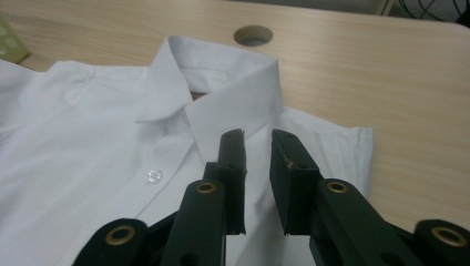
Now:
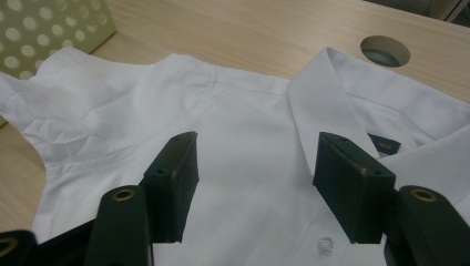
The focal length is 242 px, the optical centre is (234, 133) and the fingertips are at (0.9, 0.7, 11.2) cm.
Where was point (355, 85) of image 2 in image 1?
[199, 60]
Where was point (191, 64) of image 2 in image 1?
[72, 67]
